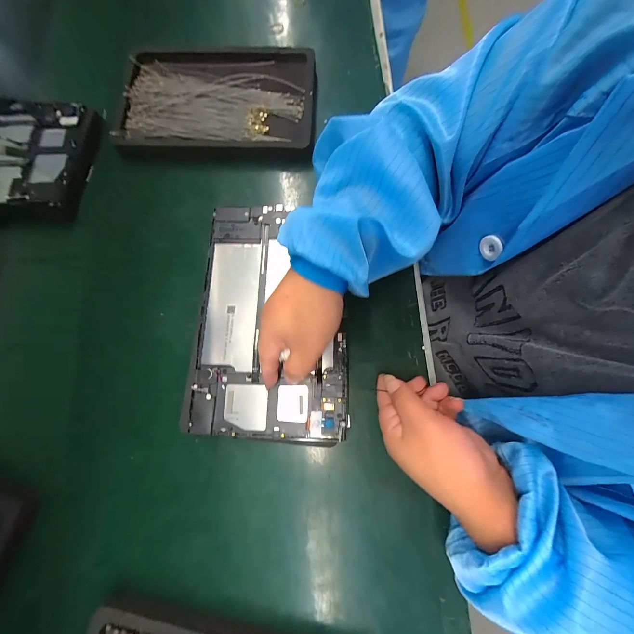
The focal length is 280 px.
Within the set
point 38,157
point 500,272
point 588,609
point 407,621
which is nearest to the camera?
point 588,609

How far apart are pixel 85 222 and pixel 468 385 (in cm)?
49.7

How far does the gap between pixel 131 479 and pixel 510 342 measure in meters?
0.375

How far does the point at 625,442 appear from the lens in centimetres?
14.3

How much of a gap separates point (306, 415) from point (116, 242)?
0.317m

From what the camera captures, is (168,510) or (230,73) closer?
(168,510)

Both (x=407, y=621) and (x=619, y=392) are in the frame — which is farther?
(x=407, y=621)

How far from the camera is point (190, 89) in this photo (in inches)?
14.47

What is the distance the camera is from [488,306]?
257mm

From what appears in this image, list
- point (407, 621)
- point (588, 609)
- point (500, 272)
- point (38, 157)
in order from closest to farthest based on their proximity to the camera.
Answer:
point (588, 609) → point (500, 272) → point (407, 621) → point (38, 157)

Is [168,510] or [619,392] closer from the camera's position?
[619,392]

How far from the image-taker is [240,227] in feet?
0.996

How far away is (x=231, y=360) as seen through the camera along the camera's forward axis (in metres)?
0.276

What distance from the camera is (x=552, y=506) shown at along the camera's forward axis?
17.7 cm

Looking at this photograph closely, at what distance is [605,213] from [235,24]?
88.8 cm

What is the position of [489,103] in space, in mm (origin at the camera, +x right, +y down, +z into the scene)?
(112, -138, 178)

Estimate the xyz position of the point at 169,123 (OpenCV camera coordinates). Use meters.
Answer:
(-0.190, -0.250, 0.356)

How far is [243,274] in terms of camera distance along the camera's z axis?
297 millimetres

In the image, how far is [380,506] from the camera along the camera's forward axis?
259 mm

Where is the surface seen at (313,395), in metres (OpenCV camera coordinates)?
(-0.003, 0.075, 0.265)

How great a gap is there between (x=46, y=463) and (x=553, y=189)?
51.2cm

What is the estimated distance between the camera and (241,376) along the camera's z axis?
0.272 meters

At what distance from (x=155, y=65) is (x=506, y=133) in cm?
46.1
